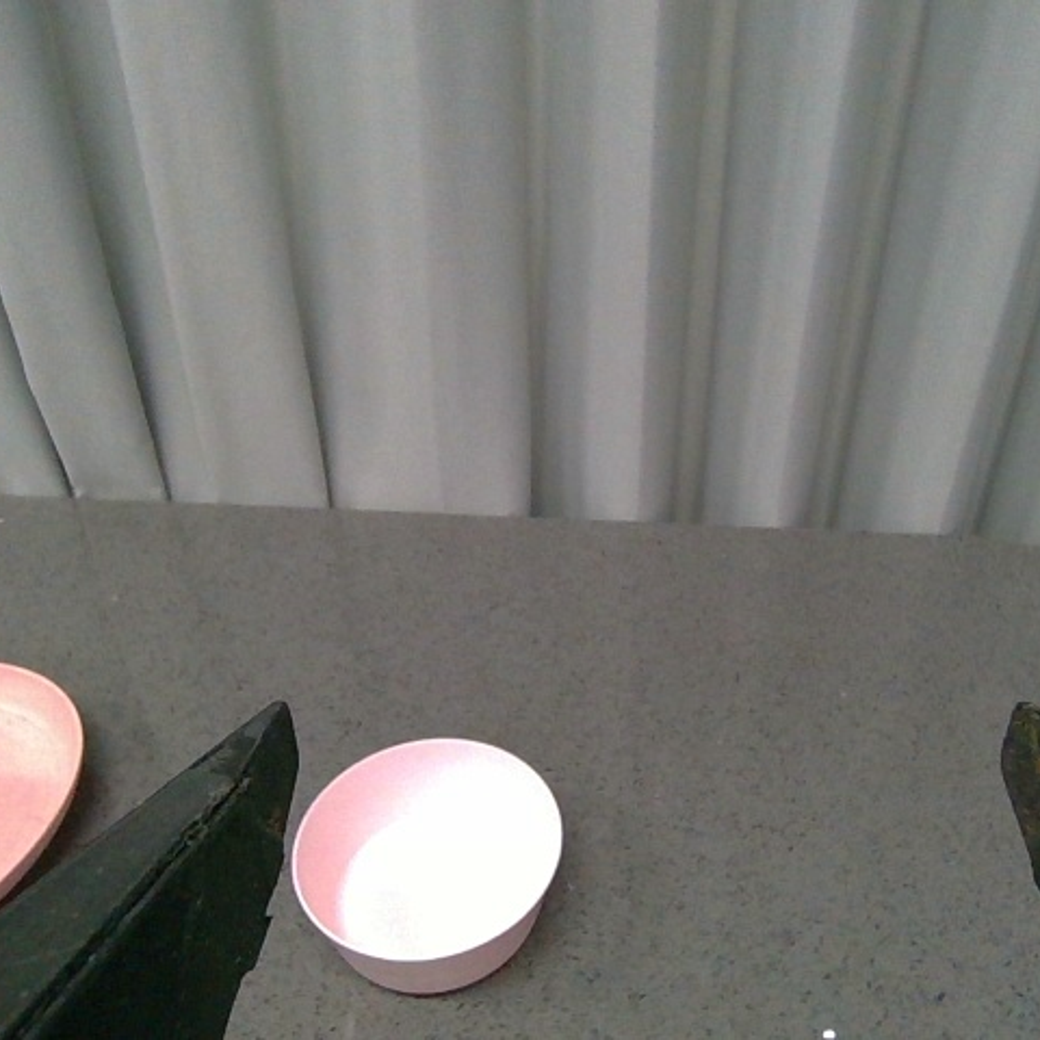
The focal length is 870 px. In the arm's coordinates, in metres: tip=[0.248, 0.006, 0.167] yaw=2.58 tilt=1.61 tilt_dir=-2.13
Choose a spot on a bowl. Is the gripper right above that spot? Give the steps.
Bowl: at (425, 861)
Where the gripper would land: below the picture
Error right in the picture ≈ -0.083 m
Error up in the picture ≈ 0.227 m
Picture right, in the arm's axes = (cos(yaw), sin(yaw)) = (cos(2.58), sin(2.58)) = (-0.846, 0.533)
Picture up, in the arm's axes = (-sin(yaw), cos(yaw)) = (-0.533, -0.846)
Move = error right × picture right + error up × picture up = -0.083 × (-0.846, 0.533) + 0.227 × (-0.533, -0.846) = (-0.051, -0.236) m
Goal = tip + move = (0.248, 0.006) + (-0.051, -0.236) = (0.197, -0.230) m
Distance to move = √((-0.051)² + (-0.236)²) = 0.241 m
Lined up (within 0.02 m)? 0.241 ≥ 0.02, so no
